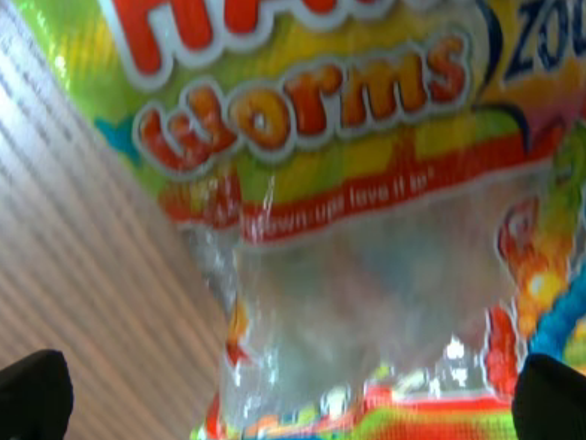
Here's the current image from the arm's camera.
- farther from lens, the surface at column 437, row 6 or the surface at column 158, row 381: the surface at column 158, row 381
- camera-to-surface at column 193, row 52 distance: 7.9 cm
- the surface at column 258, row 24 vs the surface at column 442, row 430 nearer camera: the surface at column 258, row 24
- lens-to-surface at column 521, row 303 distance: 12.0 cm
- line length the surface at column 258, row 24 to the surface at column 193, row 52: 1.2 cm
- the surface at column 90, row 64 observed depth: 8.0 cm
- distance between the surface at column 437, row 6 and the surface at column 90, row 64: 6.1 cm
